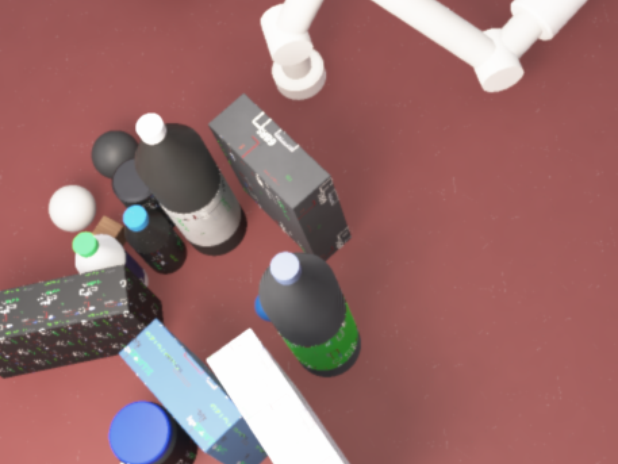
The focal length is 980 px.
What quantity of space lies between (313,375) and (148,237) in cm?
28.0

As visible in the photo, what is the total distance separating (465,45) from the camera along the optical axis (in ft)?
4.17

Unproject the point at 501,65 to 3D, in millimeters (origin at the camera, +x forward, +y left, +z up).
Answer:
(1279, -251, 217)

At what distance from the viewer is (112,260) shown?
124.7 centimetres

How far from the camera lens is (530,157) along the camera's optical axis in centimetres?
133.8

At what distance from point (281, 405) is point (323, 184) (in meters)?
0.30

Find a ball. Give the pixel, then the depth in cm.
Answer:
[112,152], 136.9 cm

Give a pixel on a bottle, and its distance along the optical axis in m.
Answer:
[154,240], 1.265 m

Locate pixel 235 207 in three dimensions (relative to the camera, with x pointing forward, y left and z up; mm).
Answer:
(1305, 98, 33)

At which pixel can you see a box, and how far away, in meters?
(195, 398), 1.078 meters

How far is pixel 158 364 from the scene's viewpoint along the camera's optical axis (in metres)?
1.10

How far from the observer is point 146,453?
3.764 feet

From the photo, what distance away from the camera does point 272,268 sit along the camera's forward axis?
1004 mm

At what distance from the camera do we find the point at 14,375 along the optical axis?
1.34m

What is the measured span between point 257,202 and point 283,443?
1.572 feet

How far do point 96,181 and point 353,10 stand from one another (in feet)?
1.52

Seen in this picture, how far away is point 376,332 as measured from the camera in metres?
1.28
